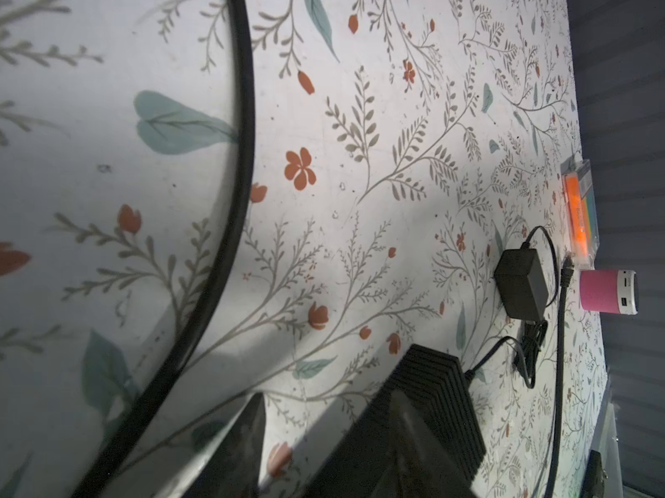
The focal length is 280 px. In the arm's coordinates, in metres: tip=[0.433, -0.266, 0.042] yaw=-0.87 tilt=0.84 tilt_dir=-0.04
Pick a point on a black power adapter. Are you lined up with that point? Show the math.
Black power adapter: at (521, 286)
Spot straight below the gripper: (288, 390)
Error right in the image ≈ 0.209 m
Error up in the image ≈ 0.037 m
Image right, in the arm's axes = (cos(yaw), sin(yaw)) = (cos(-0.87), sin(-0.87)) = (0.645, -0.764)
Image up, in the arm's axes = (-sin(yaw), cos(yaw)) = (0.764, 0.645)
Move = error right × image right + error up × image up = 0.209 × (0.645, -0.764) + 0.037 × (0.764, 0.645) = (0.163, -0.136) m
Goal = tip + move = (0.433, -0.266) + (0.163, -0.136) = (0.596, -0.402) m
Length of the move = √(0.163² + (-0.136)²) = 0.212 m
Lined up (within 0.02 m)? 0.212 ≥ 0.02, so no
